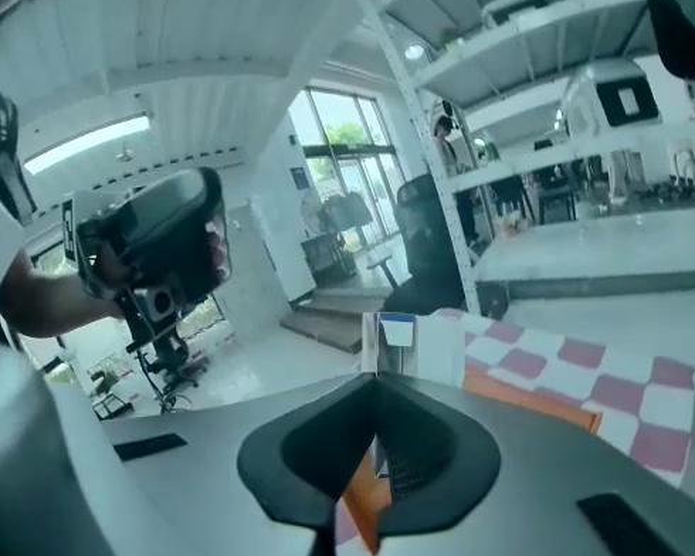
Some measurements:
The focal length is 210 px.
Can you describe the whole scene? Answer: A gripper with dark fingertips is in the foreground, with a pink and white checked surface and something orange beyond it. On the left, an arm reaches in beside a second dark device, and on the right stands a white metal shelving unit. Behind them is a bright, white-walled room with tall glass doors, a dark chair and a person in the background.
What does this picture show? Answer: It shows a wide-angle view past a gripper's dark fingertips into a bright white room with metal shelving, a checked surface and a person's arm on the left.
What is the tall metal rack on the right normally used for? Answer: It is normally used for storing things on its shelves.
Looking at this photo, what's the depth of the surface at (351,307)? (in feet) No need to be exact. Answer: 8 ft
